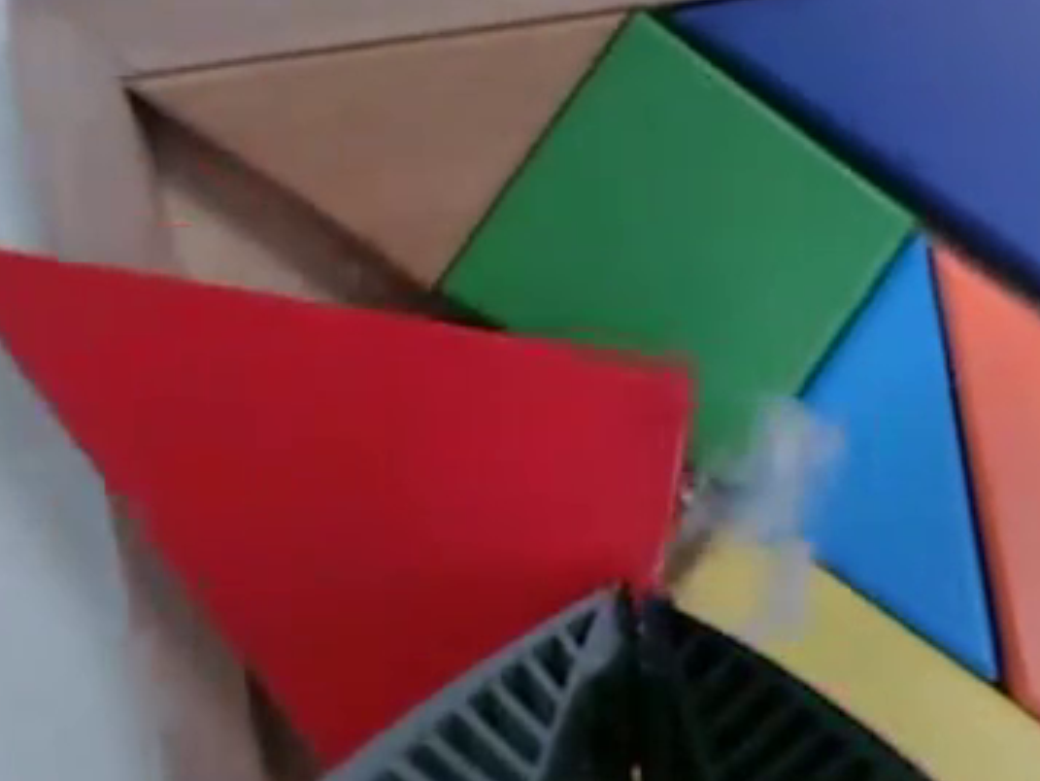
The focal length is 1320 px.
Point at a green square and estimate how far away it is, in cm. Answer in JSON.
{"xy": [671, 225], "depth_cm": 12.2}
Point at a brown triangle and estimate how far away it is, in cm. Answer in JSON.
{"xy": [374, 129], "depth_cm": 12.0}
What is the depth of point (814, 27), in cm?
12.1
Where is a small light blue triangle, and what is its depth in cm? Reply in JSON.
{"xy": [901, 461], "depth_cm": 12.8}
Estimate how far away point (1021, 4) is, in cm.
12.2
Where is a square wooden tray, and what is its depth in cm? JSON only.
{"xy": [71, 50], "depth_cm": 11.6}
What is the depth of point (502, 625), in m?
0.12
